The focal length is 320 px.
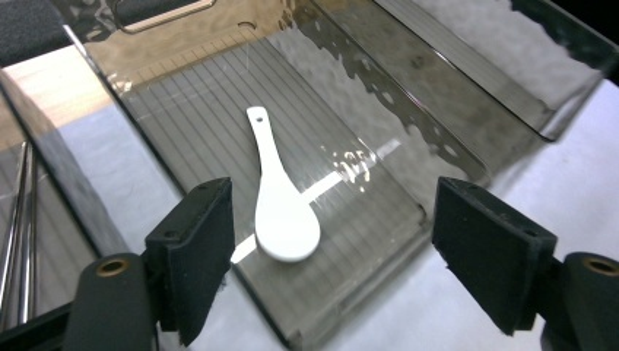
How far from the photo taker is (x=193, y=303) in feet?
0.233

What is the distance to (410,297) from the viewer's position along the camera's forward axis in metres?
0.226

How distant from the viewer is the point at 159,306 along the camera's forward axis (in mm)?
67

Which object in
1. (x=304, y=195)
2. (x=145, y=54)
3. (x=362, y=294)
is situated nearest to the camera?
(x=362, y=294)

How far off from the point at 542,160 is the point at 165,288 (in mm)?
352

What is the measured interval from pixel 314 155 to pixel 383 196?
0.065m

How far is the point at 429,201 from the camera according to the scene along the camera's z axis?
26.4cm

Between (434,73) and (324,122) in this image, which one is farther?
(324,122)

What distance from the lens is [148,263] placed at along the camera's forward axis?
68mm

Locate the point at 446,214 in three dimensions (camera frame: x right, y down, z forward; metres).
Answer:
(0.040, 0.011, 0.093)

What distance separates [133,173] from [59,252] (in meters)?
0.067

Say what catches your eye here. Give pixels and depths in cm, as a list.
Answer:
- small white ceramic soup spoon [282,198]: 22.5 cm

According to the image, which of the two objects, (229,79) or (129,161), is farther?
(229,79)

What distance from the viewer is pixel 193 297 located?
7.1cm

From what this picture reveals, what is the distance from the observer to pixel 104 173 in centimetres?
22.7

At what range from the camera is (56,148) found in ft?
0.645

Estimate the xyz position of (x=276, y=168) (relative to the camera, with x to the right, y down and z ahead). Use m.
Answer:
(-0.024, -0.005, 0.236)

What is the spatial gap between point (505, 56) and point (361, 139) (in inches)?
7.97
